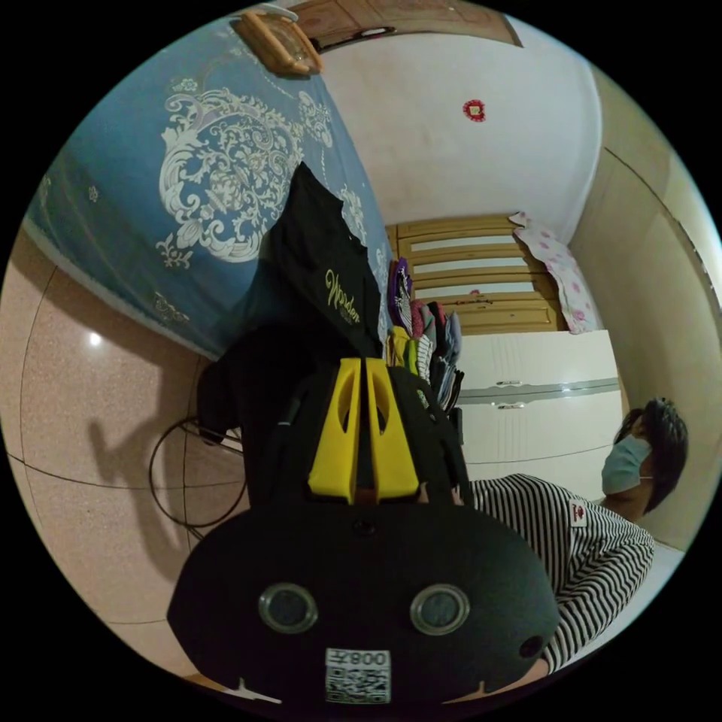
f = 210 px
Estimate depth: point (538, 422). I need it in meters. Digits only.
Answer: 1.436
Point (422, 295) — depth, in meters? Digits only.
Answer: 2.221
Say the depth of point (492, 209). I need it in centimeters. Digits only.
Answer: 204.1
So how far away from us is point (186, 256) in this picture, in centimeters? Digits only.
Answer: 19.3
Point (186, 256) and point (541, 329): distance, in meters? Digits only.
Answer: 2.510
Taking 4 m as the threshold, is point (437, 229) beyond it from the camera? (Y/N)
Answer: N
